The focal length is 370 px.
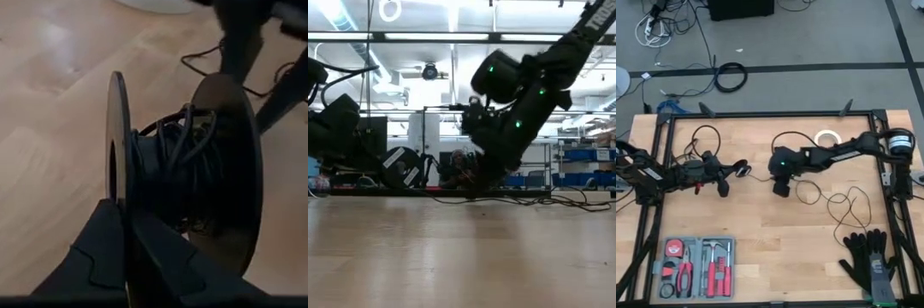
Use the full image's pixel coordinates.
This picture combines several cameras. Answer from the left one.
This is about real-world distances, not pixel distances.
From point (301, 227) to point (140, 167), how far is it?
0.13 m

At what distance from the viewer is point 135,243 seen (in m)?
0.08

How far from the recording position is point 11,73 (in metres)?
0.25

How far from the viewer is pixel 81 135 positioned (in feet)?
0.72

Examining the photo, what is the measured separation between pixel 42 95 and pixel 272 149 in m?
0.16

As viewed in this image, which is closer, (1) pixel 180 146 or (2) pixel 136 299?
(2) pixel 136 299

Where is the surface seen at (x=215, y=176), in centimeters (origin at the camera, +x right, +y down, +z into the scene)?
(1.8, 0.7, 12.0)

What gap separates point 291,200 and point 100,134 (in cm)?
11.6

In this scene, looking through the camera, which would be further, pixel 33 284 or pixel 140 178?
pixel 33 284

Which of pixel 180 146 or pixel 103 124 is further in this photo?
pixel 103 124

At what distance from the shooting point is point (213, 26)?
40.9cm

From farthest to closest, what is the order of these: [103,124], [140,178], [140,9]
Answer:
[140,9]
[103,124]
[140,178]

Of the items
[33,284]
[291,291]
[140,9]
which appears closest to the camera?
[33,284]

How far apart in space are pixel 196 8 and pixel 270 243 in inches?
12.51

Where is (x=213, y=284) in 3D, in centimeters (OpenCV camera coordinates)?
(1.0, 2.2, 6.4)

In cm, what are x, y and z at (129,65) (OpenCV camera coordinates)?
(-2.1, -7.1, 29.9)

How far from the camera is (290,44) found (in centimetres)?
41.7

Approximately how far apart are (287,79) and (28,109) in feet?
0.51

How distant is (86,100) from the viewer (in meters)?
0.25

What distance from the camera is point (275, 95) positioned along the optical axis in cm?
22.7

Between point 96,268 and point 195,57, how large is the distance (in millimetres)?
297

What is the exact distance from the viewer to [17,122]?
0.696ft

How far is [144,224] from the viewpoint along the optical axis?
0.09 metres
